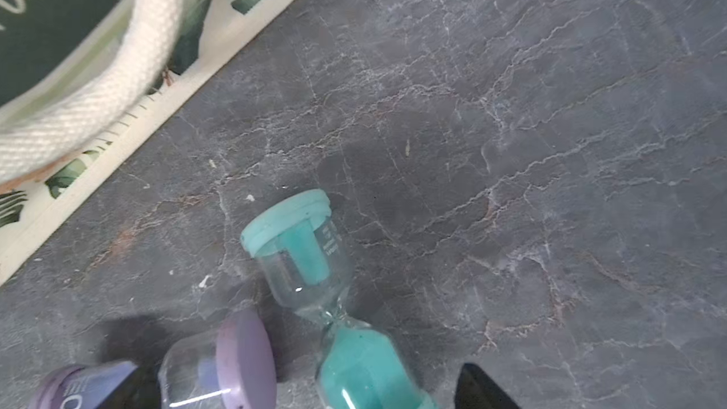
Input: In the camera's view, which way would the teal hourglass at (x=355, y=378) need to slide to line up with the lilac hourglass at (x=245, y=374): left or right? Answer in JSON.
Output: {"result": "left"}
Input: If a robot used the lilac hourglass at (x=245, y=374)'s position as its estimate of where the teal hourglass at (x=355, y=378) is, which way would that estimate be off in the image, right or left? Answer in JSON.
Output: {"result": "left"}
